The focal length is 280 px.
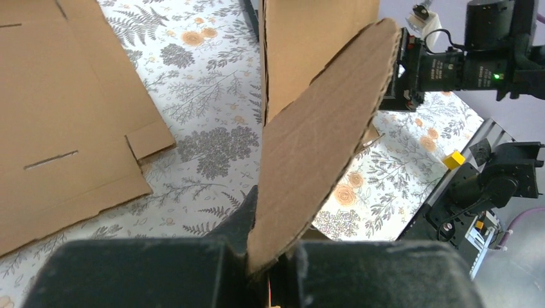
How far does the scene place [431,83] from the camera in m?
0.414

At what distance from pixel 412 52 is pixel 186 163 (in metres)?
0.377

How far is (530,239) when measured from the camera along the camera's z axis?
1.748 feet

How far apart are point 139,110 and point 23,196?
0.584ft

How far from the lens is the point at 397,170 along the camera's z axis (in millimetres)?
526

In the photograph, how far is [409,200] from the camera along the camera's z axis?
50.0cm

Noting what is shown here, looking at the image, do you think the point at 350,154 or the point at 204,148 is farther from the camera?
the point at 204,148

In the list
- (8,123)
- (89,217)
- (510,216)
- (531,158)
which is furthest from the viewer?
(510,216)

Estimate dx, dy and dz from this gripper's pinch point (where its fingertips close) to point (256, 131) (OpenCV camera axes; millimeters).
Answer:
(-28, -63, 325)

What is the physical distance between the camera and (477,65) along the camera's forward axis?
37.0 centimetres

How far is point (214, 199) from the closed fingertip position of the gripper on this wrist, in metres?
0.265

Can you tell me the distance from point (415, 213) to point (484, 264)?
14.3cm

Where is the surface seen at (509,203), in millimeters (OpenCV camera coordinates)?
(492, 97, 569)

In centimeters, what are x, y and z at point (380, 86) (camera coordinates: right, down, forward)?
(2.6, -1.7, 6.6)

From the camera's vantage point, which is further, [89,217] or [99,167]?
[99,167]

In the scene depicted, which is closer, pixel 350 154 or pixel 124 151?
pixel 350 154

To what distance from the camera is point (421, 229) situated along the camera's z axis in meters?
0.475

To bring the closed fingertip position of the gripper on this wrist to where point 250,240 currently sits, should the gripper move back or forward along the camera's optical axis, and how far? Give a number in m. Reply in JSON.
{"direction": "back", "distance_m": 0.076}

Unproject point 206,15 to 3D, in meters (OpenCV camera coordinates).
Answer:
(-0.142, -0.299, 0.580)

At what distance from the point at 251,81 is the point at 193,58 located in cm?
11.5

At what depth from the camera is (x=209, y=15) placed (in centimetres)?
58.3

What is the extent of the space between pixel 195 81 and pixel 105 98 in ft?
0.473

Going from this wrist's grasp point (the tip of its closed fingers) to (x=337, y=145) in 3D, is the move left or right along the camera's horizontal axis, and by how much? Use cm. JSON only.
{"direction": "right", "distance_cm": 1.8}

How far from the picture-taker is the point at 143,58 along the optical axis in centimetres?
48.1

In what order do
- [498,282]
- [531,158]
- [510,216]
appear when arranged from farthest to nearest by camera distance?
1. [510,216]
2. [498,282]
3. [531,158]

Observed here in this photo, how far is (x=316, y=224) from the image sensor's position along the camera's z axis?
1.397 feet

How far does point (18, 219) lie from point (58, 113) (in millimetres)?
153
